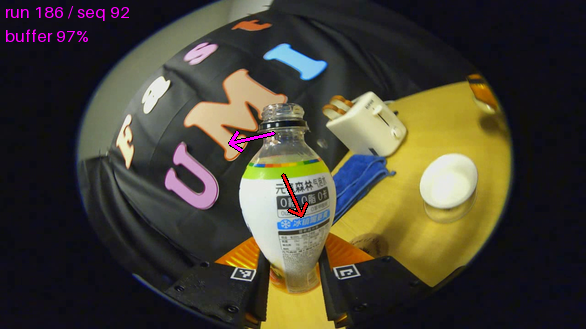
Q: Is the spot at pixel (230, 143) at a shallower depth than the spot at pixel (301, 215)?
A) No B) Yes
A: A
